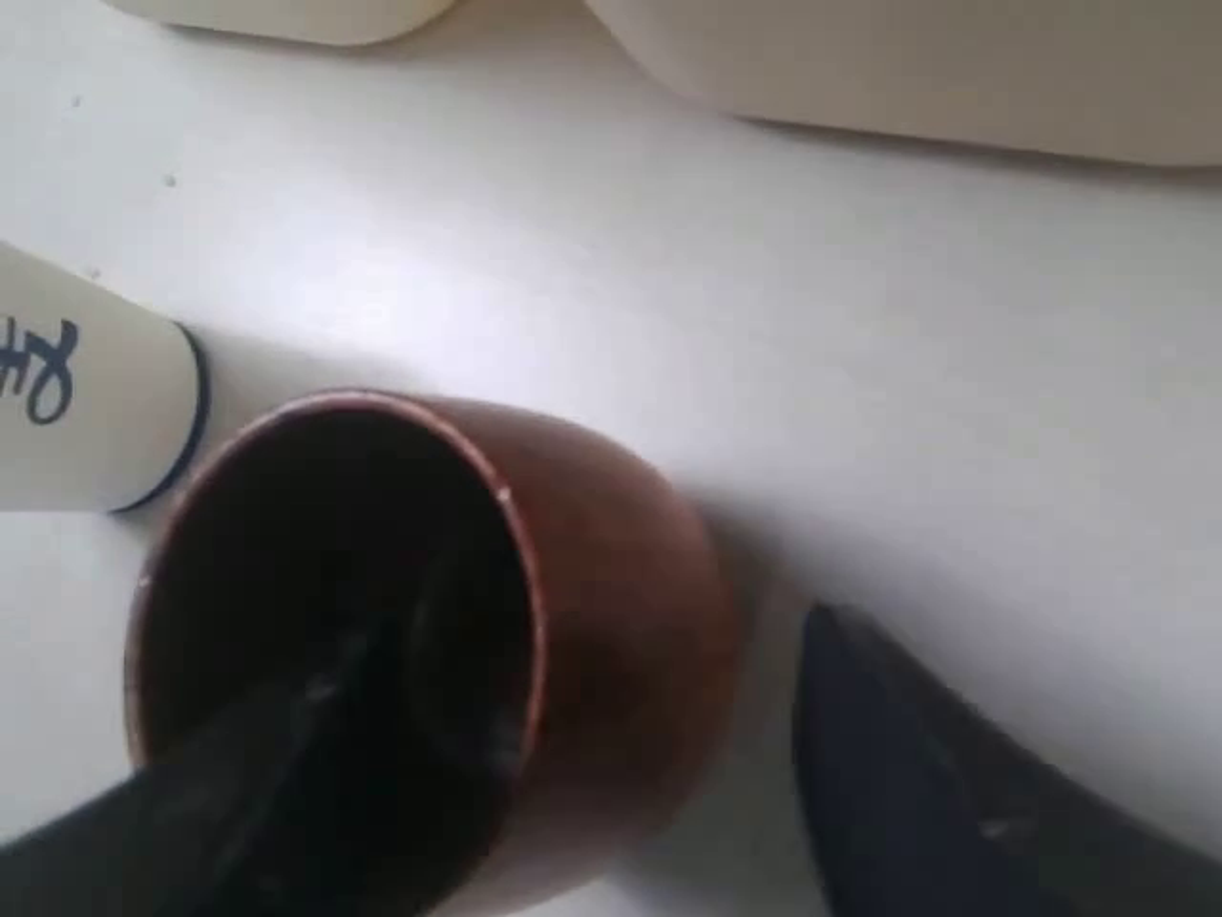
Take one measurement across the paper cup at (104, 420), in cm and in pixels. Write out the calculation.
True size ≈ 5.4 cm
Endpoints: (104, 291), (104, 509)
Size in pixels = 509 − 291 = 218 px
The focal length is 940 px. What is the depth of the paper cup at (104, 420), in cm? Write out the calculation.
Depth = focal length × true size ÷ size in pixels = 940 × 5.4 ÷ 218 = 23.3 cm
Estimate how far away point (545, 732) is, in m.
0.104
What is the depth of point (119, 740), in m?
0.234
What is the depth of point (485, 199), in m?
0.219
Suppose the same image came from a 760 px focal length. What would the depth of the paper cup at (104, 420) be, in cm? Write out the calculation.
Depth = focal length × true size ÷ size in pixels = 760 × 5.4 ÷ 218 = 18.8 cm
